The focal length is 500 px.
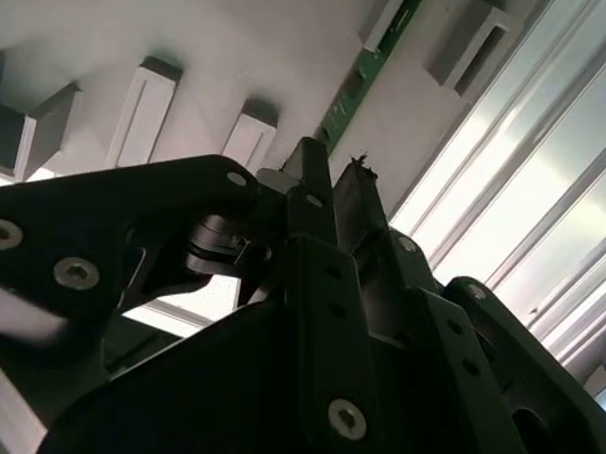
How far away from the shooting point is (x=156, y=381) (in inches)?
2.61

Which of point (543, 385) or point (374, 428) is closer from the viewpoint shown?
point (374, 428)

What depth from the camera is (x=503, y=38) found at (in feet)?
0.616

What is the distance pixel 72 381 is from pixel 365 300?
6.7 cm

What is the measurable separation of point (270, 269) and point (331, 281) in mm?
26

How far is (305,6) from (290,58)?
0.072 ft

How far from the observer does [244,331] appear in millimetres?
81

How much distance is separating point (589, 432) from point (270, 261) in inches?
2.69

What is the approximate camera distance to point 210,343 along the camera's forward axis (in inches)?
2.99

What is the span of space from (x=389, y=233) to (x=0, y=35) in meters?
0.192

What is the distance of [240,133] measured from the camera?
0.725 feet

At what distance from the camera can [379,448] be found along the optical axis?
64 mm

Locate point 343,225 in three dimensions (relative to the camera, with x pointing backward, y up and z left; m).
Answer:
(-0.140, 0.001, -0.011)

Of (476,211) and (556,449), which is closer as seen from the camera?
(556,449)

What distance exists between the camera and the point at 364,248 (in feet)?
0.416

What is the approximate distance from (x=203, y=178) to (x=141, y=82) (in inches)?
4.86

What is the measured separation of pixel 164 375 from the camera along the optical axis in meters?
0.068

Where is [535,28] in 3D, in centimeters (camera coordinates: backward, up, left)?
(-21.4, 8.7, -10.2)

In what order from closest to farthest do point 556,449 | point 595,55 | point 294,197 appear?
1. point 556,449
2. point 294,197
3. point 595,55

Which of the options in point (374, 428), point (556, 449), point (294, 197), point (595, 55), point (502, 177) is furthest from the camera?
point (502, 177)

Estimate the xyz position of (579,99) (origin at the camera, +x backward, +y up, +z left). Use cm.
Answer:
(-23.2, 6.0, -13.0)

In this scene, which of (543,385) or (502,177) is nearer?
(543,385)

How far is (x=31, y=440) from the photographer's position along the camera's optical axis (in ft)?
0.207
